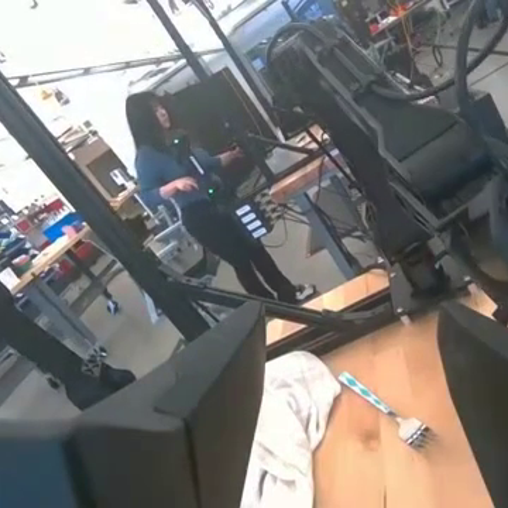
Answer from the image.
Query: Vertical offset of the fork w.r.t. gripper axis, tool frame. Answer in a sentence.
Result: Moving 30.9 centimeters down aligns it.
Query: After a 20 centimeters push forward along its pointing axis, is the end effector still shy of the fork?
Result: yes
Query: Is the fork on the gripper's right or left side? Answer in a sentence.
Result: That's right.
